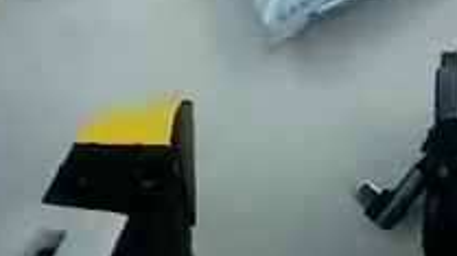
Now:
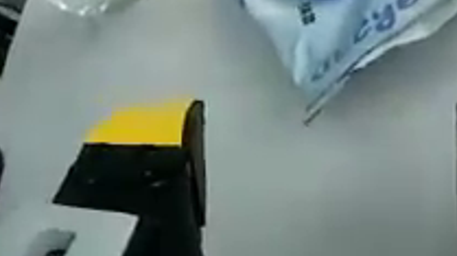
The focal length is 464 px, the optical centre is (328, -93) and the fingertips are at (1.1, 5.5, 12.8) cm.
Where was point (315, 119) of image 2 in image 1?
[279, 47]
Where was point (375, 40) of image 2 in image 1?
out of view
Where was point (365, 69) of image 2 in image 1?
[322, 13]
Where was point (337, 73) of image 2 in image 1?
[301, 16]
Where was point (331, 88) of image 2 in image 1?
[294, 27]
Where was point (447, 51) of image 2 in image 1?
[389, 7]
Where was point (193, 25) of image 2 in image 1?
out of view
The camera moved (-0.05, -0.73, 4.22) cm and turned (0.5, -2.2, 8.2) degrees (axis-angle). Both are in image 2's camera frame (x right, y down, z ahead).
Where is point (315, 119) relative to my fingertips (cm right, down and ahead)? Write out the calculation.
Match in image 1: (279, 47)
Lens distortion: too large to triangulate
Estimated depth ≈ 16.8 cm
Right of the camera ≈ -0.5 cm
Down from the camera ≈ 8.3 cm
From the fingertips = (right, down, depth) - fingertips = (-0.5, 8.3, 16.8) - (1.1, 5.5, 12.8) = (-1.6, 2.8, 4.0) cm
Would the fingertips close on that exact spot? no
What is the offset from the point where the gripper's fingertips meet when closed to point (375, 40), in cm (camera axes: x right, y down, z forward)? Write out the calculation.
Match in image 1: out of view, so can't triangulate
Estimated depth ≈ 14.5 cm
Right of the camera = (x - centre x) × depth / focal length = (375 - 328) × 14.5 / 464 = 1.5 cm
Down from the camera = (y - centre y) × depth / focal length = (40 - (-93)) × 14.5 / 464 = 4.2 cm
From the fingertips = (right, down, depth) - fingertips = (1.5, 4.2, 14.5) - (1.1, 5.5, 12.8) = (0.4, -1.3, 1.7) cm
Would the fingertips close on that exact spot? no
